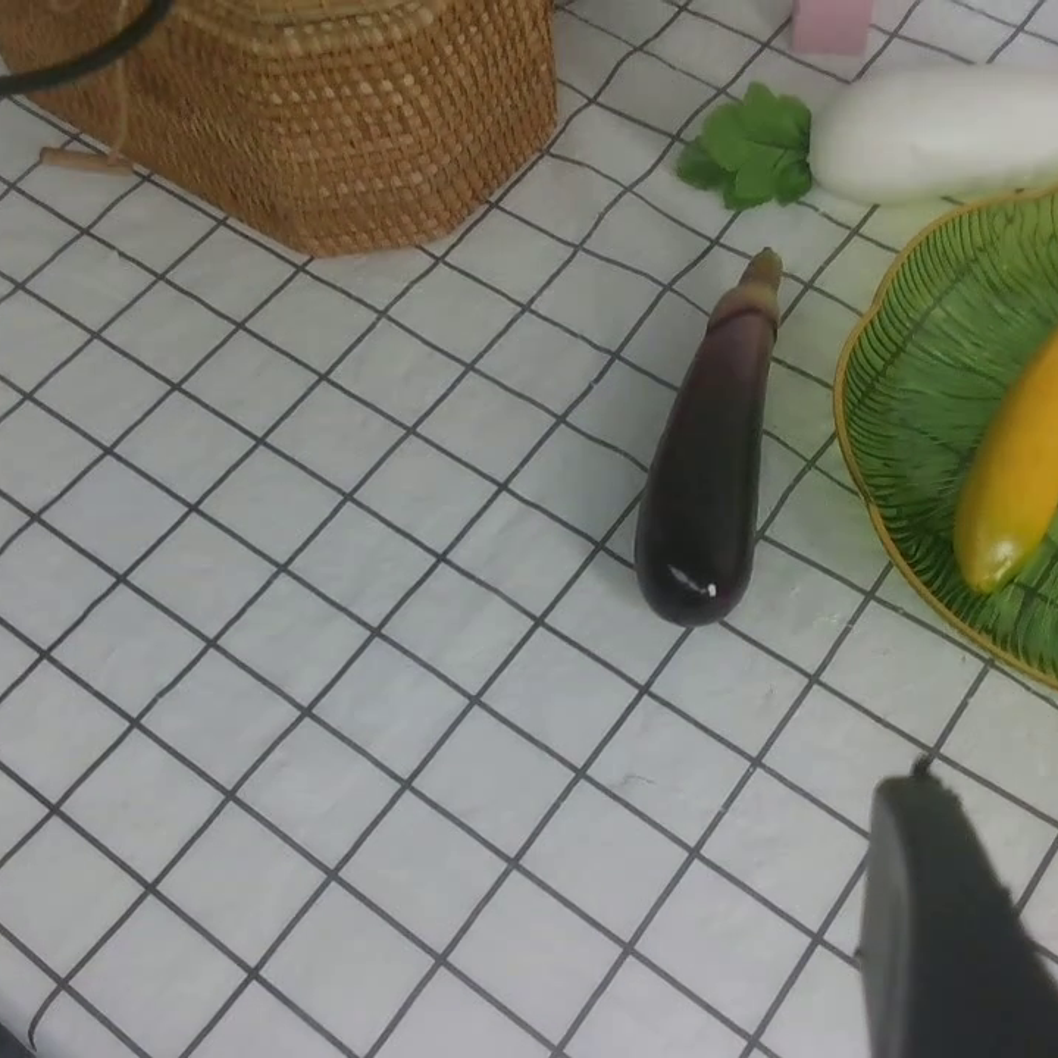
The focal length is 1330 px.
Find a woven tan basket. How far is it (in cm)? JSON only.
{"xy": [340, 115], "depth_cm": 52.5}
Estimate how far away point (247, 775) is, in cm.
47.9
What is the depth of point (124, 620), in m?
0.514
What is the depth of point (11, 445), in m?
0.559
